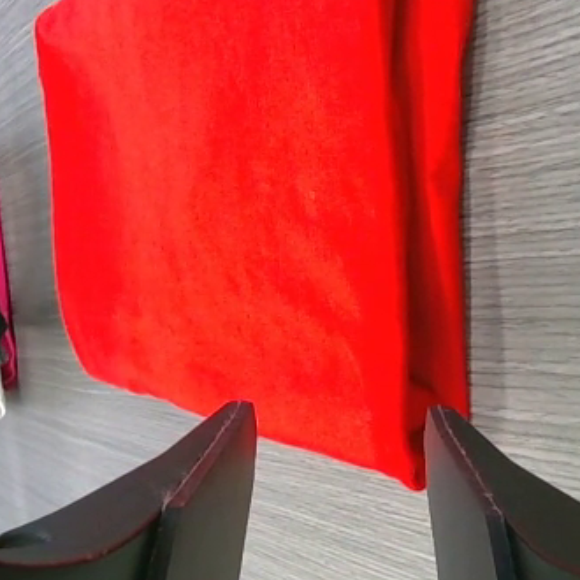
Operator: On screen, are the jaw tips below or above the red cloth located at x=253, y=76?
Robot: Below.
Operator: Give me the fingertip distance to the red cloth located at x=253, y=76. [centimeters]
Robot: 12.4 centimeters.
